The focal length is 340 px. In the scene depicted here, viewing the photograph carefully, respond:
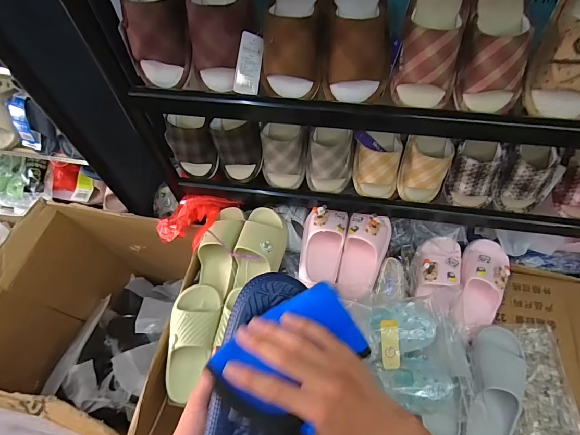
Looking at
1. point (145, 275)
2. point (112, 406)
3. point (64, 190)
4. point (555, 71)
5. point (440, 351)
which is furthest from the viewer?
point (145, 275)

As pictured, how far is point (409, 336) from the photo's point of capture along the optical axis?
66.0 centimetres

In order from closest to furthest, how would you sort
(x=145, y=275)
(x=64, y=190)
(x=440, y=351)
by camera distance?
(x=440, y=351) < (x=64, y=190) < (x=145, y=275)

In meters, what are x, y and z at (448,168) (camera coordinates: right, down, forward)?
(0.330, -0.102, 0.717)

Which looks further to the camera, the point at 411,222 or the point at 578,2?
the point at 411,222

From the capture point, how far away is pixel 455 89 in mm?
543

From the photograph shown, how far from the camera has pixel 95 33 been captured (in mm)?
512

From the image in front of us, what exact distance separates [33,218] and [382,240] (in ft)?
2.979

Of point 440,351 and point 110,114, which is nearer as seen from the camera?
point 440,351

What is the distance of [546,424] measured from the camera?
2.300 ft

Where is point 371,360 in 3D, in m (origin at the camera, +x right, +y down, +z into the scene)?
(0.152, 0.264, 0.638)

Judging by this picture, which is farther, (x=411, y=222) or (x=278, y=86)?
(x=411, y=222)

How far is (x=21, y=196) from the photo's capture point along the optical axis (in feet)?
3.568

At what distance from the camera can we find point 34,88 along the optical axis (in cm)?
67.2

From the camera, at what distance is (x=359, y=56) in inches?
20.49

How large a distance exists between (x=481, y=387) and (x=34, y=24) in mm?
1096

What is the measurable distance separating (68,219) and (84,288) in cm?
25.4

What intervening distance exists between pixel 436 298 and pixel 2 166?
132.4 cm

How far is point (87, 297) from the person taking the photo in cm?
116.0

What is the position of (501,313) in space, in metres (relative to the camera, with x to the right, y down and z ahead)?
(0.496, 0.226, 0.807)

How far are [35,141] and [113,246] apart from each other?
38.2 cm

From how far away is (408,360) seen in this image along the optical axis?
0.657 m

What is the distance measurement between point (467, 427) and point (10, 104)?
1230 millimetres
